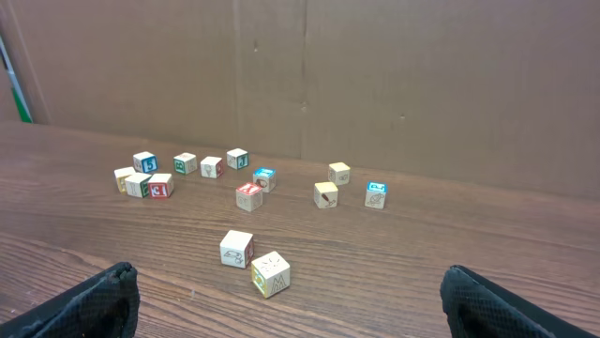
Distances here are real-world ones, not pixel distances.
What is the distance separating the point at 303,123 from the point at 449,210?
0.31m

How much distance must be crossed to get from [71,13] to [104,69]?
140 mm

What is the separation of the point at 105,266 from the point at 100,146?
44.5 cm

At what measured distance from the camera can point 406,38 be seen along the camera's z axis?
0.51 m

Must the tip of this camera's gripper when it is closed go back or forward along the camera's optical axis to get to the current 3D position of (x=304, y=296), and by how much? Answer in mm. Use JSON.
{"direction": "forward", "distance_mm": 227}

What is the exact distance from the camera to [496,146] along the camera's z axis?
53.4 cm

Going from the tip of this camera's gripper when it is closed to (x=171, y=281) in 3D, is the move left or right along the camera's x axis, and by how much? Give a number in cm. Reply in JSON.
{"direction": "left", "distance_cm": 14.0}

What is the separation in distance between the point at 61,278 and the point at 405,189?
509 millimetres

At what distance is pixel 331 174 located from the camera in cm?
54.7

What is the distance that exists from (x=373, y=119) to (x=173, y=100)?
45.5cm

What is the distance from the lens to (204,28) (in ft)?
2.00

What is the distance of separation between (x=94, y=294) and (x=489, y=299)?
96 millimetres

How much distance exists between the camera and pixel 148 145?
71.1 centimetres

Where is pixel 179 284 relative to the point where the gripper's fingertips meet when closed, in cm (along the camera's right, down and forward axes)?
(-12.9, 9.3, 23.7)

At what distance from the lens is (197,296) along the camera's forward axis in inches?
12.52

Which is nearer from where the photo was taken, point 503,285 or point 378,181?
point 503,285

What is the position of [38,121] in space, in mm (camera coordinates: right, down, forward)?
(-797, -142, 928)

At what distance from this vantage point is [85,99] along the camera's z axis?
2.675ft

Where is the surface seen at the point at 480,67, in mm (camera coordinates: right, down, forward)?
(299, -164, 493)

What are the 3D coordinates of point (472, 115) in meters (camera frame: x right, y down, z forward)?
(0.306, -0.090, 0.526)

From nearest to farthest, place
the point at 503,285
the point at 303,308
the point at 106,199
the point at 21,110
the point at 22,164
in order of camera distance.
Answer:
1. the point at 303,308
2. the point at 503,285
3. the point at 106,199
4. the point at 22,164
5. the point at 21,110

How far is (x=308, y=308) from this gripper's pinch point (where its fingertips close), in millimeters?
240

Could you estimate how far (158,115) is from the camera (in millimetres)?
739

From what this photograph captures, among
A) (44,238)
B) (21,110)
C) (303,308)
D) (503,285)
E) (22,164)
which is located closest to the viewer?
(303,308)

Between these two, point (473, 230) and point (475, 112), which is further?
point (475, 112)

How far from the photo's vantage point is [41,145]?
0.70 m
